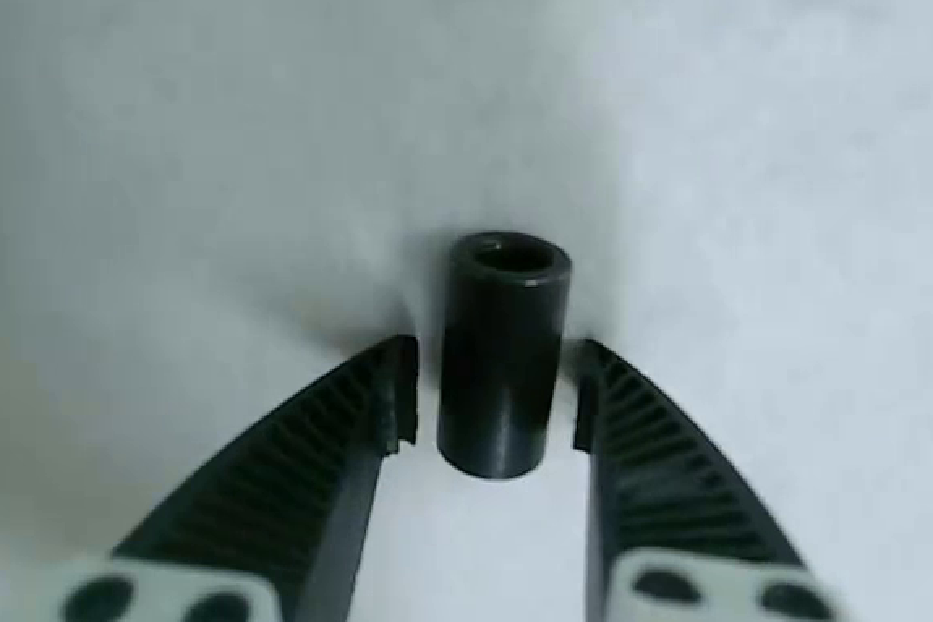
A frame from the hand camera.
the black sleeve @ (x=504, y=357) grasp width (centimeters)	2.0
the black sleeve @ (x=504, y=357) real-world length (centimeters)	4.4
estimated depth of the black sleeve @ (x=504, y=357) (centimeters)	12.2
